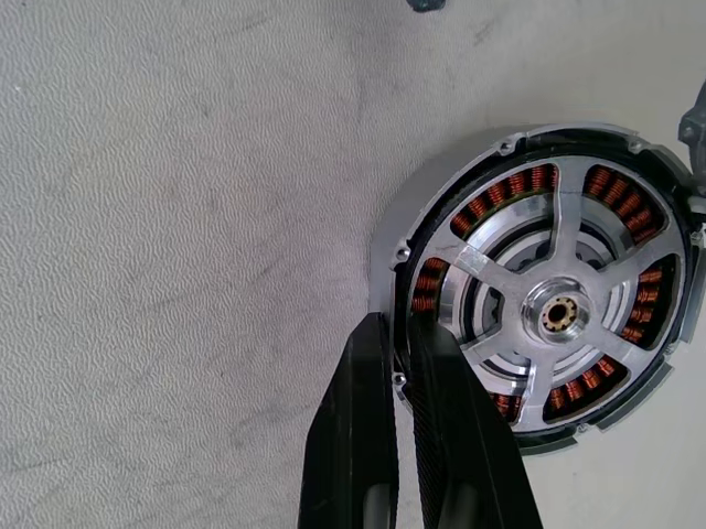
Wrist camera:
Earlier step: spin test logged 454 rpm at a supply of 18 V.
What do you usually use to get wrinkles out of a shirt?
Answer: A clothes iron
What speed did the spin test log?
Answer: The spin test logged 454 rpm.
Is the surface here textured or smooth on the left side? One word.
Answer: Textured
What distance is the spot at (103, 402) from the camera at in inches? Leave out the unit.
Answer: 3.9
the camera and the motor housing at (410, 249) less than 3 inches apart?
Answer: No
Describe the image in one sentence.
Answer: Two black gripper fingers are at the edge of a round, spoked metal motor with copper windings, on a pale grey surface.
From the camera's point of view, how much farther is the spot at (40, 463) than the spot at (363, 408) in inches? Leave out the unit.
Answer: 1.1
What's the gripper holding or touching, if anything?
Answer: Its fingers are at the rim of the round metal motor, and look to be gripping it.
